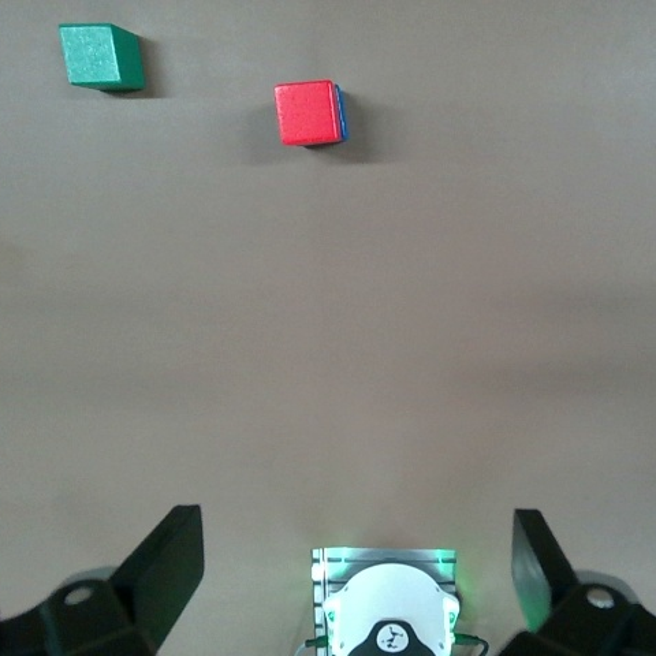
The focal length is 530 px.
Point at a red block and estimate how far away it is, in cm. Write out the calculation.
Position in the image: (308, 105)
Opposite edges: (278, 116), (340, 109)
Size in the image = √((340 - 278)² + (116 - 109)²) = 62 px
Actual size ≈ 5.7 cm
Distance = focal length × actual size / size in the image = 530 × 5.7 / 62 = 48.7 cm
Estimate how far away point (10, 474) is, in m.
0.668
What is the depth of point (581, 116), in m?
0.542
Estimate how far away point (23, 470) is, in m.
0.666
